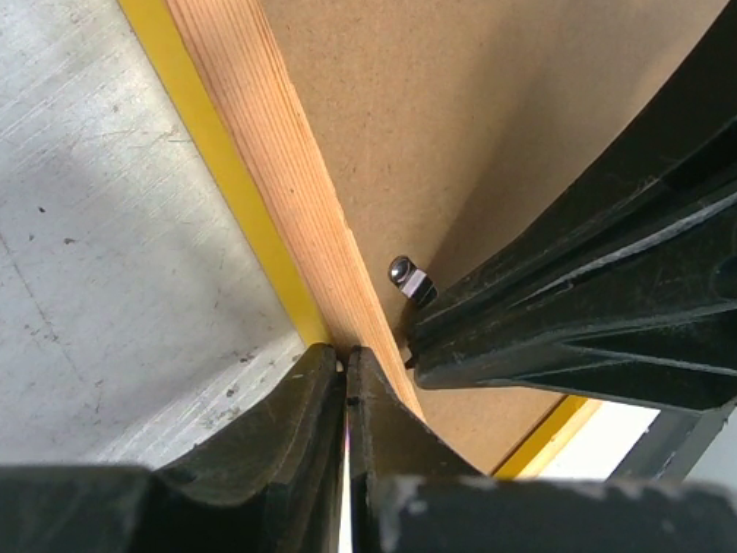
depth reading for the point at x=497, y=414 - 22.6 cm.
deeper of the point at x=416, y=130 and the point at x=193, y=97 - The point at x=416, y=130.
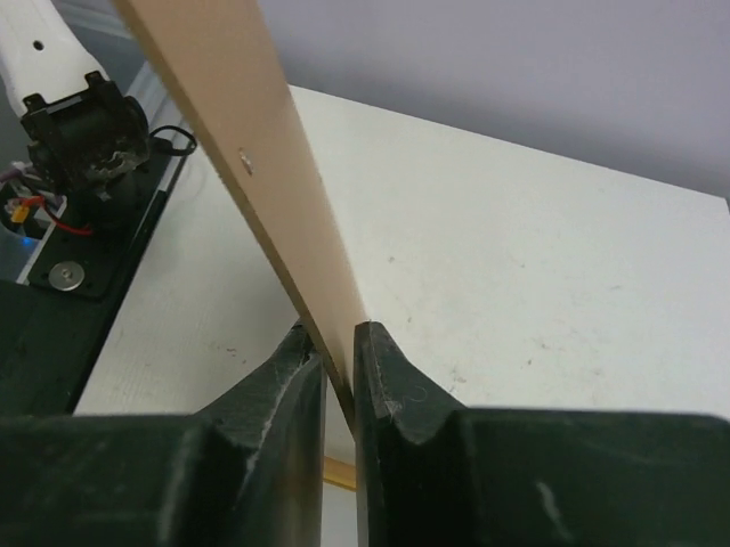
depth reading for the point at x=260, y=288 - 48.6 cm.
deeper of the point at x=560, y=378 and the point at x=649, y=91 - The point at x=649, y=91.
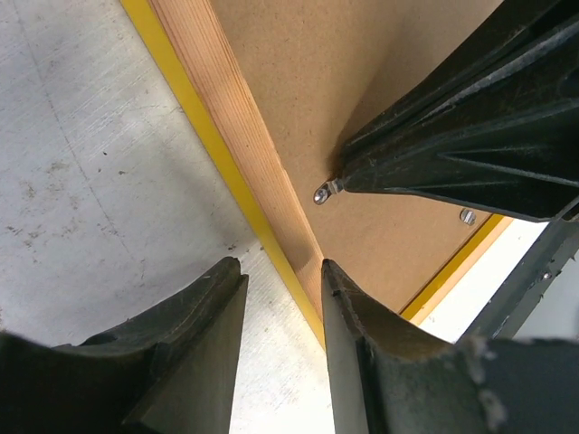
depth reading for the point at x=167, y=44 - 10.3 cm.
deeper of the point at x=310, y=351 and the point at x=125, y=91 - The point at x=310, y=351.
